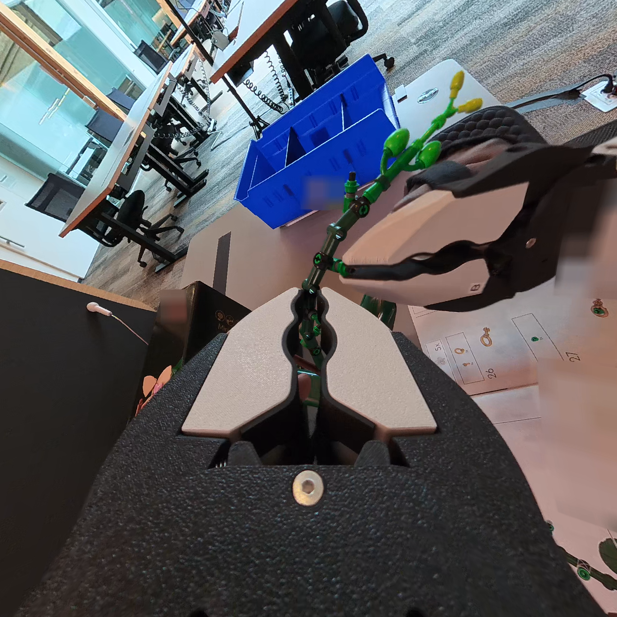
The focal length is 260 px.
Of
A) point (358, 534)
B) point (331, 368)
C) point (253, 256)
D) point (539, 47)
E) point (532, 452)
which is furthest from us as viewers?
point (539, 47)

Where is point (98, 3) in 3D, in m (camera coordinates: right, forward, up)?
(-3.549, 4.367, 5.143)

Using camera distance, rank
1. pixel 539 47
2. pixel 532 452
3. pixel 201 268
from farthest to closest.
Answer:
pixel 539 47, pixel 201 268, pixel 532 452

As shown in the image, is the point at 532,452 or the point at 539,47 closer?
the point at 532,452

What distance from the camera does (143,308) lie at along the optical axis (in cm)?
32.6

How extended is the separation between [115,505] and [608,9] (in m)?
2.184

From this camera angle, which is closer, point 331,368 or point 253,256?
point 331,368

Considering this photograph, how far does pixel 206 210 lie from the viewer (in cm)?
262.0

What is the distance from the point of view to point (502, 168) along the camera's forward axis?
0.371ft

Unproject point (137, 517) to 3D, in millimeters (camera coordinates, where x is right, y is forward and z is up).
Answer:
(-31, 47, -38)

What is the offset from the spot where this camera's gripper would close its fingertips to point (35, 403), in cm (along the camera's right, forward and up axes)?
(-23.9, 8.3, -9.2)

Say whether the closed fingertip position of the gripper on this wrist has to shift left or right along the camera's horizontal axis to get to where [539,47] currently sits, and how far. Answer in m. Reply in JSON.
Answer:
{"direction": "right", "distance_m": 1.108}

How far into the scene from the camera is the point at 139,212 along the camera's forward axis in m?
2.506

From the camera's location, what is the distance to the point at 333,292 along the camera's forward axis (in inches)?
4.70

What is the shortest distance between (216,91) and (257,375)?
18.724 feet

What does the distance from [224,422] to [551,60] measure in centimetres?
196.8

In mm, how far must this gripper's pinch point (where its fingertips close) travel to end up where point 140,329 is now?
263

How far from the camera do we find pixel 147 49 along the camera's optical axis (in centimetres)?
435.8

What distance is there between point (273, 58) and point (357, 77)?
3631 mm

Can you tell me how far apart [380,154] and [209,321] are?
0.367 metres

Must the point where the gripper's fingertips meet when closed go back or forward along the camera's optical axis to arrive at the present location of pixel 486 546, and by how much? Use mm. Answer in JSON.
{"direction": "back", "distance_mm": 102}

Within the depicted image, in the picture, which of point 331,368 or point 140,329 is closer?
point 331,368

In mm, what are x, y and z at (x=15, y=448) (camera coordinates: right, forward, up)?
(-236, 209, -113)

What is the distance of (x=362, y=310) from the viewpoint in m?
0.107

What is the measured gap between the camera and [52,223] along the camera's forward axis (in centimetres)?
407.6

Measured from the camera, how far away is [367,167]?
1.407 feet

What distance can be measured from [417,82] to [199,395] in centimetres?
68.6
